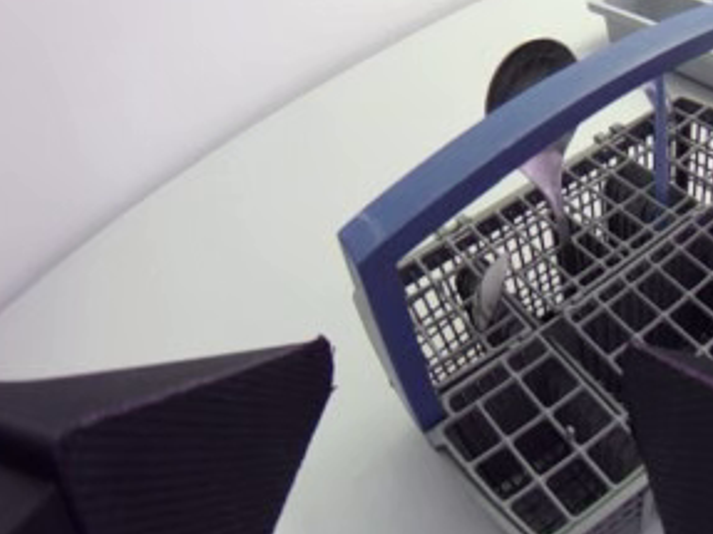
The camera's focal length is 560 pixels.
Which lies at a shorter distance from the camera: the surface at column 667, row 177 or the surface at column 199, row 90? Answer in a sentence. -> Between the surface at column 667, row 177 and the surface at column 199, row 90, the one that comes first in depth is the surface at column 667, row 177.
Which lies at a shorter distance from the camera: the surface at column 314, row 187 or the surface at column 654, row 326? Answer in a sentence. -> Between the surface at column 314, row 187 and the surface at column 654, row 326, the one that comes first in depth is the surface at column 654, row 326.
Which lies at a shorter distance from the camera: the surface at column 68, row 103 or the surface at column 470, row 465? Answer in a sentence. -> Between the surface at column 68, row 103 and the surface at column 470, row 465, the one that comes first in depth is the surface at column 470, row 465.
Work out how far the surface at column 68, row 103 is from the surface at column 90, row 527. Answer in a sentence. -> From the surface at column 68, row 103 to the surface at column 90, row 527 it is 0.646m.
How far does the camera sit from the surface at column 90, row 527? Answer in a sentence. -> The distance from the camera to the surface at column 90, row 527 is 0.050m.
